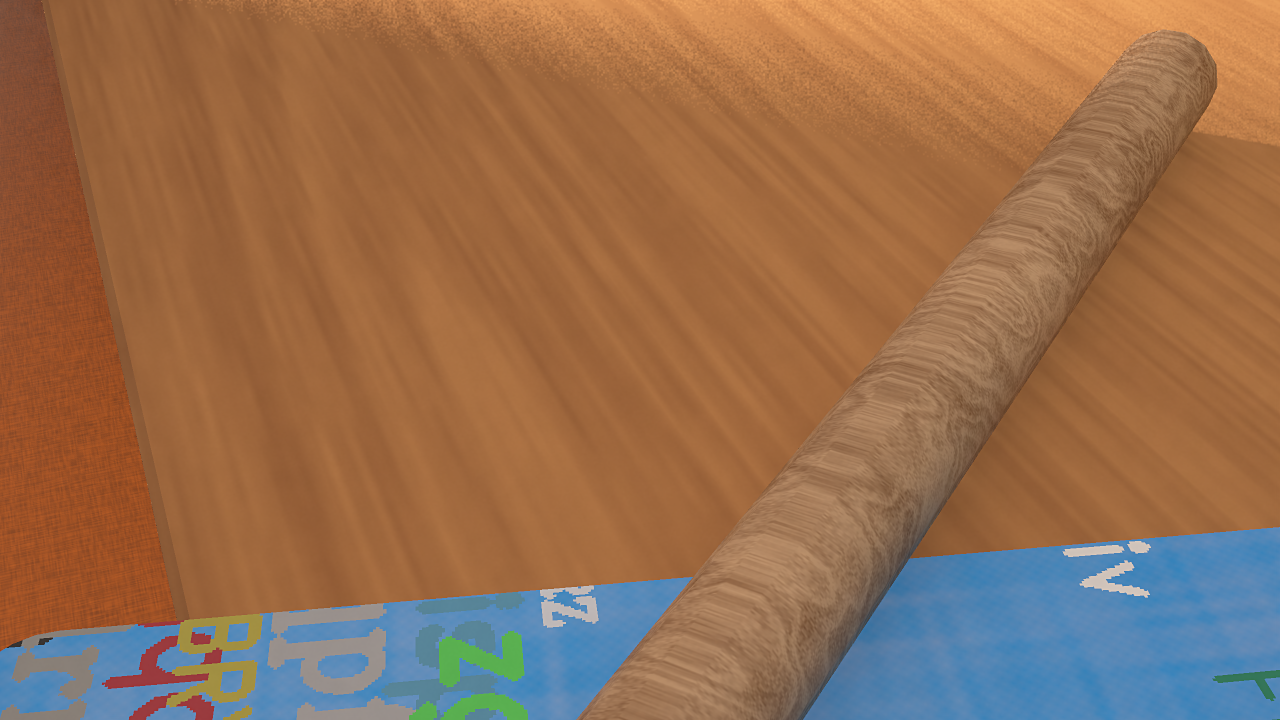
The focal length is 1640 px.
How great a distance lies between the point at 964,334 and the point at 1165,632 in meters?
0.062

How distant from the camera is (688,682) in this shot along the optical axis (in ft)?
0.708

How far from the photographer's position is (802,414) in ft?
1.029

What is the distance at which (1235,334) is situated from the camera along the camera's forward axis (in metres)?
0.336

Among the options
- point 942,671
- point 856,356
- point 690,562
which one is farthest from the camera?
point 856,356

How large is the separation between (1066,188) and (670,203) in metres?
0.096

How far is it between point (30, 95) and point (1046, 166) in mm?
2291

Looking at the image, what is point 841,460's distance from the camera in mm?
257

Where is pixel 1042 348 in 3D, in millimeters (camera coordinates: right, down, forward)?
(75, -2, 306)

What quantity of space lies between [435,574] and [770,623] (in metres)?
0.071

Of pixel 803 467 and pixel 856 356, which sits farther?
pixel 856 356

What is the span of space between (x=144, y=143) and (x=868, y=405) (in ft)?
0.758

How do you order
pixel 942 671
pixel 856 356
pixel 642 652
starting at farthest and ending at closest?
1. pixel 856 356
2. pixel 942 671
3. pixel 642 652

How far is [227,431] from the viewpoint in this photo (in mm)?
311

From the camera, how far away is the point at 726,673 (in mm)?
219

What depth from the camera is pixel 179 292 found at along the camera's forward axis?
13.99 inches

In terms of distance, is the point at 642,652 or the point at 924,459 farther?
the point at 924,459

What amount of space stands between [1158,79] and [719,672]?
0.226 m

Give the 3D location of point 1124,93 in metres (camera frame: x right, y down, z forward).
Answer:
(0.111, -0.061, 0.375)

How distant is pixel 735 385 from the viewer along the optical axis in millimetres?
322

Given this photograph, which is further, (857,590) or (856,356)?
(856,356)

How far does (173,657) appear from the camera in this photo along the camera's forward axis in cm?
25.8

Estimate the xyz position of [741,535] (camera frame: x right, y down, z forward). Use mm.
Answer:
(15, 26, 245)
